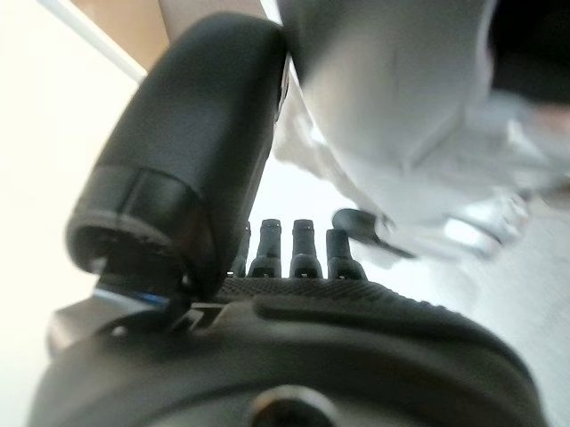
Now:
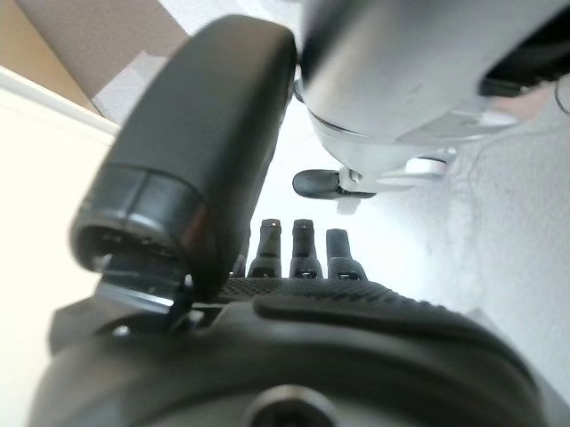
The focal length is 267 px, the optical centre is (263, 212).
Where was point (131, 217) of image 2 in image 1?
moved
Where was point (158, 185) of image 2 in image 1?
moved
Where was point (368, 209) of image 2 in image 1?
[419, 275]
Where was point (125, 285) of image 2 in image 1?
moved
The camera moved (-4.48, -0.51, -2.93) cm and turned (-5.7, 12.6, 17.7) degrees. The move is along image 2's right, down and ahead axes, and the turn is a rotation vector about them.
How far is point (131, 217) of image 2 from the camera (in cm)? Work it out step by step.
Same point in image 1: it moved, so can't triangulate
Estimated depth ≈ 4.8 cm
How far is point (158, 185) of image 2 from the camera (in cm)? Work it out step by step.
Same point in image 1: it moved, so can't triangulate
Estimated depth ≈ 5.0 cm
